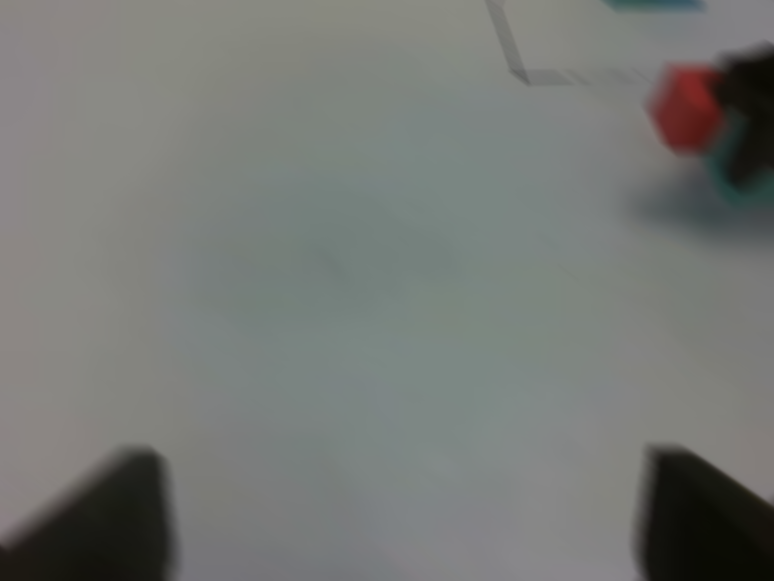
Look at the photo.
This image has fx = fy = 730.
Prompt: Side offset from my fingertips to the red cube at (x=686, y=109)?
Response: 18.9 cm to the right, approximately.

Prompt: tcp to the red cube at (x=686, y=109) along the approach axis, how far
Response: Still 38.6 cm.

